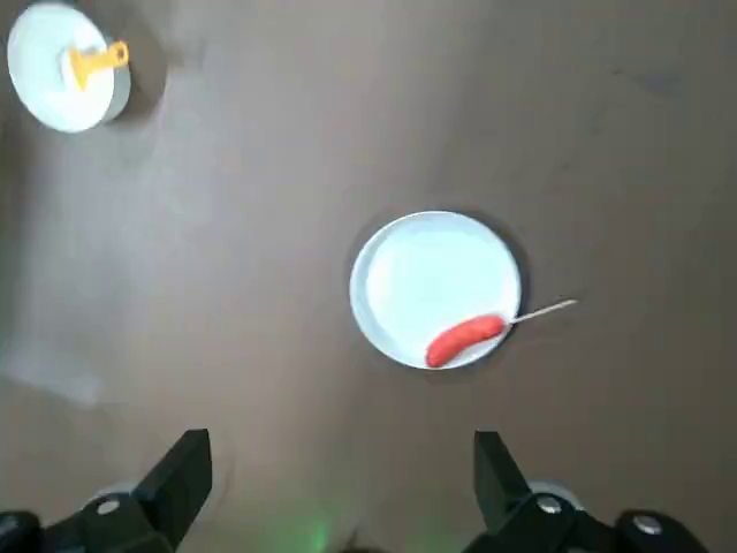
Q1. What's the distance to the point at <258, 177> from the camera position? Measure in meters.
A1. approximately 0.502 m

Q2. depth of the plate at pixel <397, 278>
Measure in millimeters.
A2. approximately 504 mm

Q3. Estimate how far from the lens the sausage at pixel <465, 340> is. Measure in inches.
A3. approximately 19.2 in

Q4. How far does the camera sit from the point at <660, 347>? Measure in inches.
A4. approximately 19.1 in

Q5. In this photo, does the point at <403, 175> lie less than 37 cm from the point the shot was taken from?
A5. no

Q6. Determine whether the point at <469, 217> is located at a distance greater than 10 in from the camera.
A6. yes

